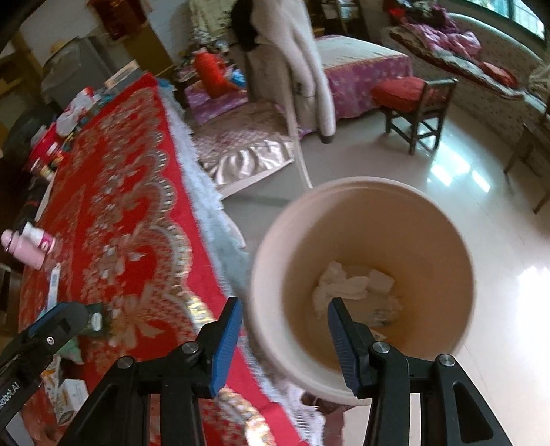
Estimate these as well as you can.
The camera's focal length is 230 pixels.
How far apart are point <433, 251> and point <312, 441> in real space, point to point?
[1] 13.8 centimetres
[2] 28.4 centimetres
2
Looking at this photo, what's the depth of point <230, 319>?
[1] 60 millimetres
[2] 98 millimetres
2
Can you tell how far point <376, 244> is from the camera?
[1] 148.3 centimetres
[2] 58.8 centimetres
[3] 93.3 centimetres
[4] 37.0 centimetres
4
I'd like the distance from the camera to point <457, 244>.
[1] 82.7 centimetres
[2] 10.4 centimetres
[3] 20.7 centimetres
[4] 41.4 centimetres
3
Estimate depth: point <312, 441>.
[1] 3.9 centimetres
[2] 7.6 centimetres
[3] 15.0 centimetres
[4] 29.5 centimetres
3
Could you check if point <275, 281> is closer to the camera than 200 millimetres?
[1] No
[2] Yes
1
